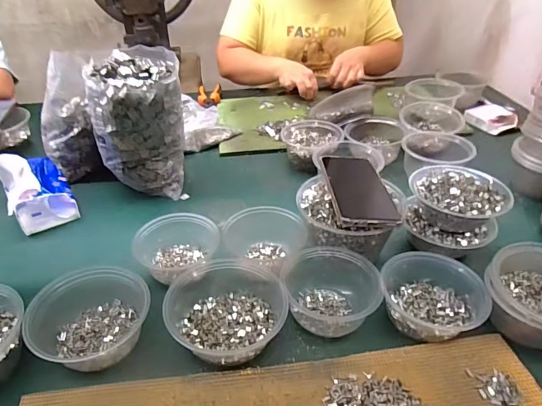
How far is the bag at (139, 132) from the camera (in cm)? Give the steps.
Edge pixels: (137, 45), (150, 195)
True size ≈ 26.0 cm
Size in the image = √((150 − 137)² + (195 − 45)²) = 151 px
Focal length ≈ 390 px
Depth = focal length × true size ÷ size in the image = 390 × 26.0 ÷ 151 = 67.2 cm
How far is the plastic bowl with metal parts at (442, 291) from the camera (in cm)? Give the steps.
Edge pixels: (383, 297), (490, 297)
True size ≈ 12.5 cm
Size in the image = 490 − 383 = 107 px
Depth = focal length × true size ÷ size in the image = 390 × 12.5 ÷ 107 = 45.6 cm
